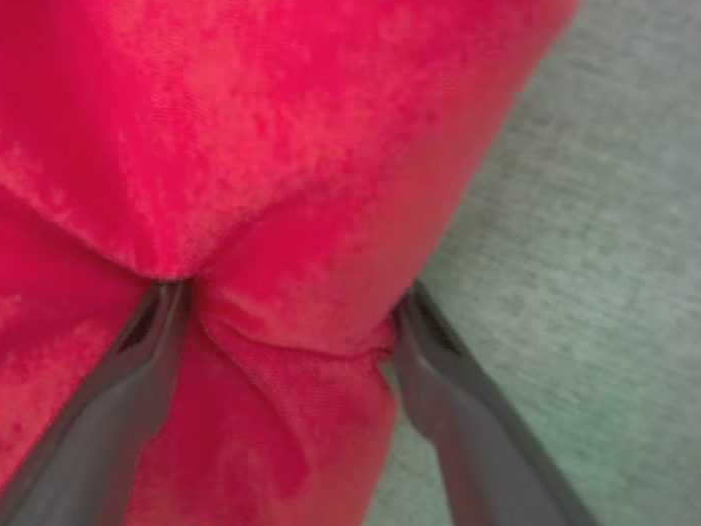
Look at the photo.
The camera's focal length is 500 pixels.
Input: Which one is closer to the lens, the spot at (692, 442) or the spot at (480, 437), in this image?
Output: The spot at (480, 437) is closer.
Input: For the log: distance between the spot at (688, 372) and the spot at (692, 442) in cm?
Output: The distance is about 1.3 cm.
Input: Quick one: depth of the spot at (688, 372) in cm?
Output: The spot at (688, 372) sits about 9.3 cm away.
